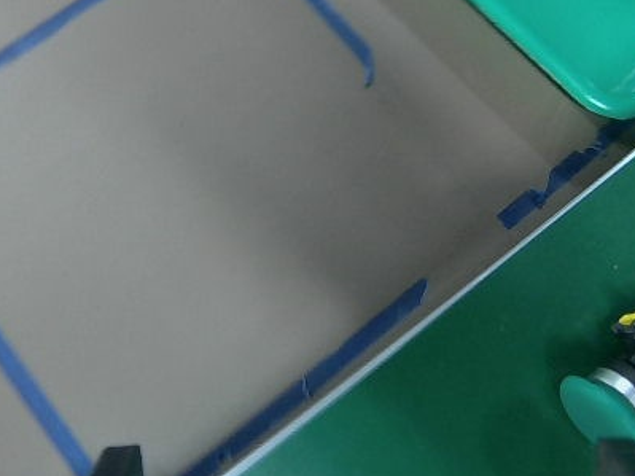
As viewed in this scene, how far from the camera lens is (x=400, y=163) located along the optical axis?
39.1 centimetres

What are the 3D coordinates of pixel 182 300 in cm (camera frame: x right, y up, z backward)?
(-6.8, -3.1, -37.1)

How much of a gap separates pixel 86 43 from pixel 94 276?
127mm

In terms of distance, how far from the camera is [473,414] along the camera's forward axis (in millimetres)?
298

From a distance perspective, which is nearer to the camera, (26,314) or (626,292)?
(626,292)

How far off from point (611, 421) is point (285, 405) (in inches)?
5.83

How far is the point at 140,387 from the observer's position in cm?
36.2

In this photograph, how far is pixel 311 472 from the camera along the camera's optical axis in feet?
0.952

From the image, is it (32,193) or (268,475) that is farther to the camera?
(32,193)

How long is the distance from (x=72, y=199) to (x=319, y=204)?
0.417 ft

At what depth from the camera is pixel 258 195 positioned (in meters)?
0.383

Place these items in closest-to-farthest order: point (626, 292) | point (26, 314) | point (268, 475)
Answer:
point (268, 475)
point (626, 292)
point (26, 314)

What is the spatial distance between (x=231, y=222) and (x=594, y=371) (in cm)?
18.4

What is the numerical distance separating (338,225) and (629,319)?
145mm

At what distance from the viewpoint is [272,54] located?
0.398 metres

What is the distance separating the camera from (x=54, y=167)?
380mm

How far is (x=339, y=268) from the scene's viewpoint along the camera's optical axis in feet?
1.242

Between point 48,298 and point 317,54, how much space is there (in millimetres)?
190

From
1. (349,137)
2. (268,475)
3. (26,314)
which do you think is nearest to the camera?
(268,475)

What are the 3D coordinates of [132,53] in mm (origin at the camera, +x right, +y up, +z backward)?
(-100, 100, -394)

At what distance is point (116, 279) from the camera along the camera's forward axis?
37.1 cm

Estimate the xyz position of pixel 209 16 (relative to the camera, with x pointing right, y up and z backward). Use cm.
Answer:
(-6.0, 12.2, -40.1)
